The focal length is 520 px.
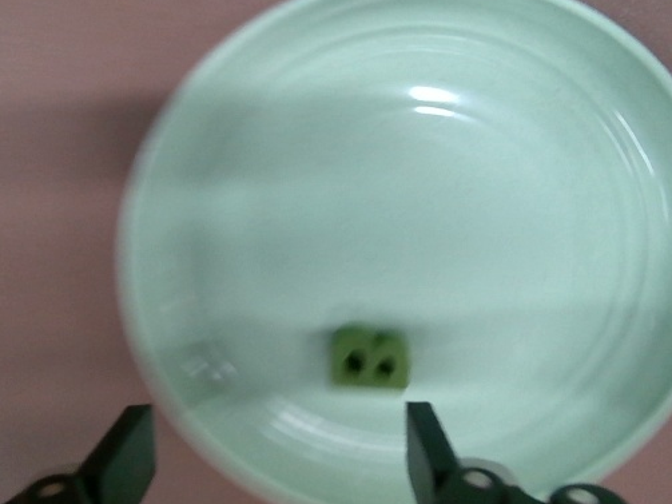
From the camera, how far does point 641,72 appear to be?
6.04 inches

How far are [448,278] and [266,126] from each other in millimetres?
87

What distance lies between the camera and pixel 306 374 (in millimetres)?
209

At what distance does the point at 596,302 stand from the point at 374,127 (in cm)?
10.4

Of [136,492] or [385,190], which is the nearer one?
[136,492]

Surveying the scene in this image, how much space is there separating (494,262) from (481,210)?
2.0 centimetres

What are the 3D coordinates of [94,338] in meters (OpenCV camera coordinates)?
(-0.100, 0.036, 0.211)

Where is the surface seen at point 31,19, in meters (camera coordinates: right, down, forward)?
(-0.107, -0.082, 0.173)

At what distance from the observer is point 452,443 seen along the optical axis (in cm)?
21.1

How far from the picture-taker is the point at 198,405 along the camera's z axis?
196 millimetres

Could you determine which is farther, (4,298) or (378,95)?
(4,298)

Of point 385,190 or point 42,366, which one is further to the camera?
point 42,366

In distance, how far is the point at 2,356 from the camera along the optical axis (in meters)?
0.214

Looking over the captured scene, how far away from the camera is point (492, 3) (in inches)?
5.97

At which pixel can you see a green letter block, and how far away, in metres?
[369,356], 0.199 metres

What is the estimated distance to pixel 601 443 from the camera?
0.191 m

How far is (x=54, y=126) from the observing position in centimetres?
18.4

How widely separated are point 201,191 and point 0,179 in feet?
0.264

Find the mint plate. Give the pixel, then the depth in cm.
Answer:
[484,175], 18.3 cm
